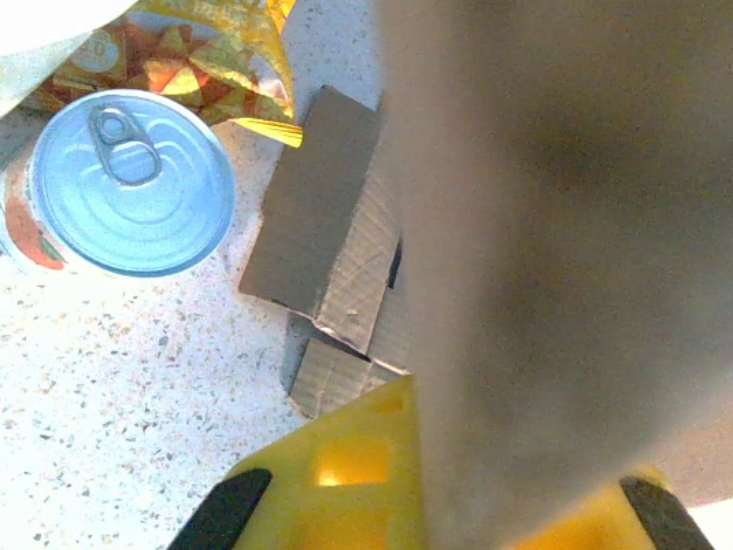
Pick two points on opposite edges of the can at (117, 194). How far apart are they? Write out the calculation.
Actual size ≈ 7.1 cm
Edges: (117, 89), (117, 273)
Apparent size = 273 − 89 = 184 px
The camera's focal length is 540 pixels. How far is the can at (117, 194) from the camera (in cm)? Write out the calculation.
Depth = focal length × actual size / apparent size = 540 × 7.1 / 184 = 20.8 cm
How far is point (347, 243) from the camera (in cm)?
34.0
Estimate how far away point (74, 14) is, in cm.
11.0
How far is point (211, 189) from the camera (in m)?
0.228
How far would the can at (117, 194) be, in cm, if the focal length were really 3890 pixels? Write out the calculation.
Depth = focal length × actual size / apparent size = 3890 × 7.1 / 184 = 150.1 cm
